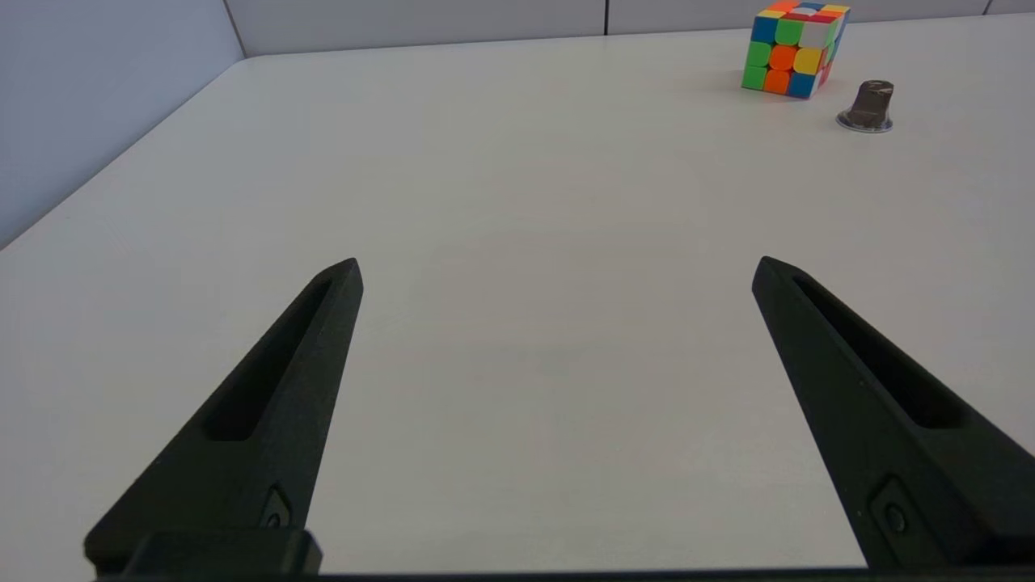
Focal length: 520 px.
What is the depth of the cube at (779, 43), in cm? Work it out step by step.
Real size ≈ 6.7 cm
Edges: (750, 38), (835, 54)
Apparent size = √((835 - 750)² + (54 - 38)²) = 86 px
Distance from the camera = focal length · real size / apparent size = 520 · 6.7 / 86 = 40.5 cm
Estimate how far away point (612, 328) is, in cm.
23.9
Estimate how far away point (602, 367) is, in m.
0.222
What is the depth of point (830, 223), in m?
0.290
